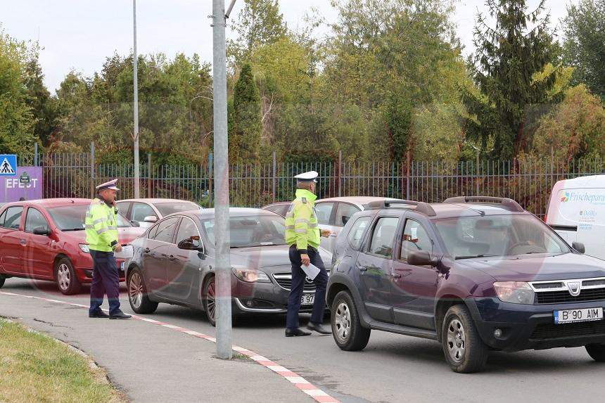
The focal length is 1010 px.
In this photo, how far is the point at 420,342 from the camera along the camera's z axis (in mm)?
12305

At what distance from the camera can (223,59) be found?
10.6 meters

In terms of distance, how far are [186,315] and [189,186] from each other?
2010cm

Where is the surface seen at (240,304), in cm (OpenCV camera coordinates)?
(-81, 135, 1335)

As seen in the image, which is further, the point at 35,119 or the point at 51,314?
the point at 35,119

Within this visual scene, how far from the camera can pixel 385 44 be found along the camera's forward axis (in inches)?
2667

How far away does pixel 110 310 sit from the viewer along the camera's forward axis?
14805mm

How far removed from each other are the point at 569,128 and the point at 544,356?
34074 mm

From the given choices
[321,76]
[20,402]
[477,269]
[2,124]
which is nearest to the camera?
[20,402]

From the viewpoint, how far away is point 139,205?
23.3 metres

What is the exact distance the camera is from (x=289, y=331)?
12.8 metres

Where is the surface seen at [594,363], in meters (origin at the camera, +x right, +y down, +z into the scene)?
(2.94, 1.63, 10.21)

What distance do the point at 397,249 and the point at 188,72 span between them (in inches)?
2530

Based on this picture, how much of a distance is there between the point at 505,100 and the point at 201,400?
116 feet

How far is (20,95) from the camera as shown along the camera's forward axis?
173 ft

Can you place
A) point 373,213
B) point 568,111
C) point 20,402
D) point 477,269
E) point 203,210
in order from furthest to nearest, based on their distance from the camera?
point 568,111 → point 203,210 → point 373,213 → point 477,269 → point 20,402

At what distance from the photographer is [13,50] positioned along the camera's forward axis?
52969 millimetres

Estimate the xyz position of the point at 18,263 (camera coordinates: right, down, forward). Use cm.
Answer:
(-546, 119, 1947)

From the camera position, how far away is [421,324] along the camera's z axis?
1034 centimetres

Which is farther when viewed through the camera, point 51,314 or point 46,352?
point 51,314

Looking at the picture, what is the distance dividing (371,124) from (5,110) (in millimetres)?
19449

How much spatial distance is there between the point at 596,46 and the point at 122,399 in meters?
57.9

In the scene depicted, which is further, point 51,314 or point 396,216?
point 51,314
